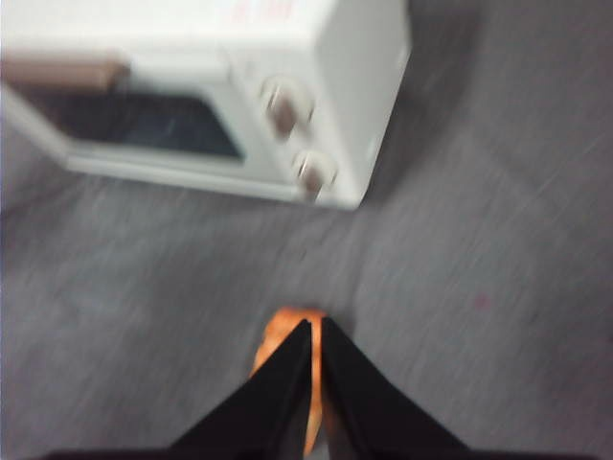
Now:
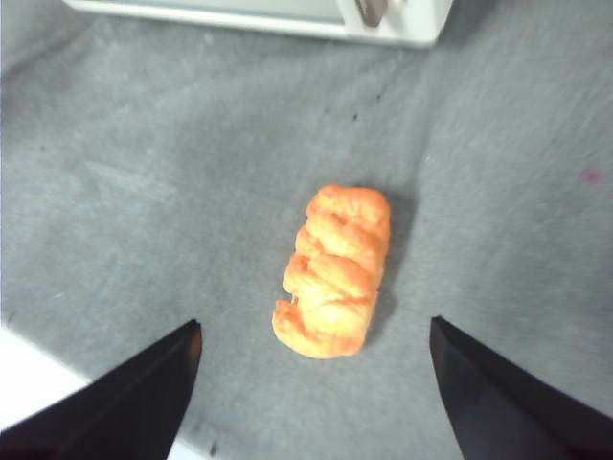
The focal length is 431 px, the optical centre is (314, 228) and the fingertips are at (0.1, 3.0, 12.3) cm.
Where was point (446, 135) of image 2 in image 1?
[375, 270]
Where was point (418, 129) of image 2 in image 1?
[353, 265]
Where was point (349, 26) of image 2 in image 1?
[294, 193]
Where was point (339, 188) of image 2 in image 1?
[292, 309]
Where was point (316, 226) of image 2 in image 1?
[273, 342]
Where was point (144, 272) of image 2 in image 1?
[118, 388]
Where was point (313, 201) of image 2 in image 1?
[271, 321]
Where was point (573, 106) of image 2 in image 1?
[463, 250]
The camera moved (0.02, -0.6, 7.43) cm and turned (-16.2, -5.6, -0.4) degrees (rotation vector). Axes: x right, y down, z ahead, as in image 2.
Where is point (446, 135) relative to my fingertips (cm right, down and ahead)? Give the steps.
Match in image 1: (375, 270)
Lens distortion: small
Without the rotation = (375, 270) rotated by (16.2, 5.6, 0.4) degrees = (420, 147)
Parallax in x = 420 - 446 = -26 px
Pixels from centre = 420 - 314 = 106 px
Depth = (focal length · move right - pixels from centre · move ahead) / parallax = (431 · 0.02 - 106 · 7.43) / (-26) = (8.62 - 787.58) / (-26) = -778.96 / (-26) = 30.0 cm
Right of the camera = (x - centre x) · depth / focal length = (446 - 314) · 30.0 / 431 = 9.2 cm
Down from the camera = (y - centre y) · depth / focal length = (135 - 228) · 30.0 / 431 = -6.5 cm
Offset = (right, down, depth) - fingertips = (9.2, -6.5, 30.0) - (0.1, 3.0, 12.3) = (9.1, -9.5, 17.7) cm
Between the fingers? no
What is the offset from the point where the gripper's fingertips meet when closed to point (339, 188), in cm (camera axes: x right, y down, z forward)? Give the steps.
Match in image 1: (292, 309)
Lens distortion: small
Without the rotation = (292, 309) rotated by (16.2, 5.6, 0.4) degrees = (334, 186)
Parallax in x = 334 - 339 = -5 px, too small to triangulate
Depth by eye ≈ 27.6 cm
Right of the camera = (x - centre x) · depth / focal length = (339 - 314) · 27.6 / 431 = 1.6 cm
Down from the camera = (y - centre y) · depth / focal length = (188 - 228) · 27.6 / 431 = -2.6 cm
Offset = (right, down, depth) - fingertips = (1.6, -2.6, 27.6) - (0.1, 3.0, 12.3) = (1.5, -5.6, 15.3) cm
Between the fingers? no
